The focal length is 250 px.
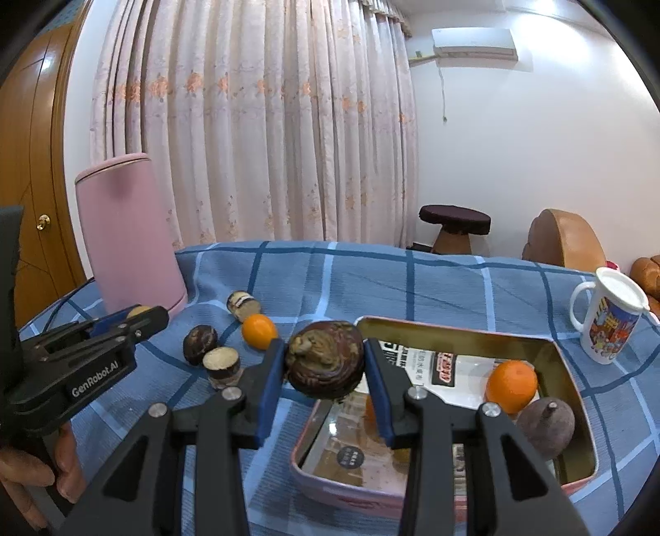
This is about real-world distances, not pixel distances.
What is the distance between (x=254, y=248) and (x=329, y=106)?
131.8cm

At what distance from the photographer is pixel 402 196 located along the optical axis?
6.984 ft

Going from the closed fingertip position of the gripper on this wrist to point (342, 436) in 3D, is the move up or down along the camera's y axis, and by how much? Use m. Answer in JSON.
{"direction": "down", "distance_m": 0.075}

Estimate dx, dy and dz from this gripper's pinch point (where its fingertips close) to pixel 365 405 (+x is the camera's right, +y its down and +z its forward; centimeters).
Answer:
(3.4, 6.2, 5.5)

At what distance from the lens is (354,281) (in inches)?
12.16

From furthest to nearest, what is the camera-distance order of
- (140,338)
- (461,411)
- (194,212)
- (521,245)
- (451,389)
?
(521,245), (194,212), (451,389), (140,338), (461,411)

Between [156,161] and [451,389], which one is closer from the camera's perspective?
[451,389]

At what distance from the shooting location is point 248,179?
110.4cm

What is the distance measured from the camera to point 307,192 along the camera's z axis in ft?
4.330

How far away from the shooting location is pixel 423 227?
2403mm

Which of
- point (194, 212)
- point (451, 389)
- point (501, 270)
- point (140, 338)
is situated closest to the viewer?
point (140, 338)

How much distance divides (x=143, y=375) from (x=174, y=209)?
33.96 inches

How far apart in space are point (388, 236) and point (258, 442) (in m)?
2.234

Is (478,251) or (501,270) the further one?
(478,251)

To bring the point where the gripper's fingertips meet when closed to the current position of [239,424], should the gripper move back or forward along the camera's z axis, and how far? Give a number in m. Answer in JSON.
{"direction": "back", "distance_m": 0.065}

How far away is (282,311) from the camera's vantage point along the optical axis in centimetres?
30.6

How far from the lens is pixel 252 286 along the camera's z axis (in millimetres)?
335

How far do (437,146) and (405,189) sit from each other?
597 mm

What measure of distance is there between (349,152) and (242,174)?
2.561 feet

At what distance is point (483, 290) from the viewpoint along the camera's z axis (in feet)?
0.884

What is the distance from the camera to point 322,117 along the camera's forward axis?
1235 millimetres

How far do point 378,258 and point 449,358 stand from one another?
157mm

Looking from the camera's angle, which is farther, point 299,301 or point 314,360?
point 299,301

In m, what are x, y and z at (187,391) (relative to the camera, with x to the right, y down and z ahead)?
(-0.125, 0.102, 0.195)

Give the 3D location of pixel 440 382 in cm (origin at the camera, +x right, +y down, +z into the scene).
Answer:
(10.6, 8.9, 19.5)

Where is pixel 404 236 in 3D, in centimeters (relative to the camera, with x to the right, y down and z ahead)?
(79.6, -44.6, 233.3)

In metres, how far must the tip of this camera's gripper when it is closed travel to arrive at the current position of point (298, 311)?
0.174
